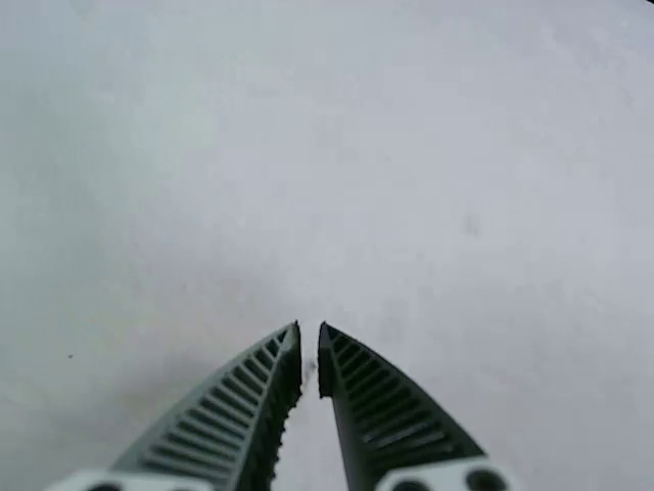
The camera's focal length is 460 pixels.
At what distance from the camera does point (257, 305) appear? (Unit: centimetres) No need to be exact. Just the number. 17
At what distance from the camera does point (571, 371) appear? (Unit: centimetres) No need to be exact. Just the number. 18
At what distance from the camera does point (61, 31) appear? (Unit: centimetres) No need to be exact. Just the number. 19
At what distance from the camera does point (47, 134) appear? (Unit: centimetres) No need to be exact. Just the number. 18
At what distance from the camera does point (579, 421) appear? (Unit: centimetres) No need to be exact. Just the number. 18
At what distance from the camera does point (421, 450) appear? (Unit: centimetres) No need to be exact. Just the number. 8
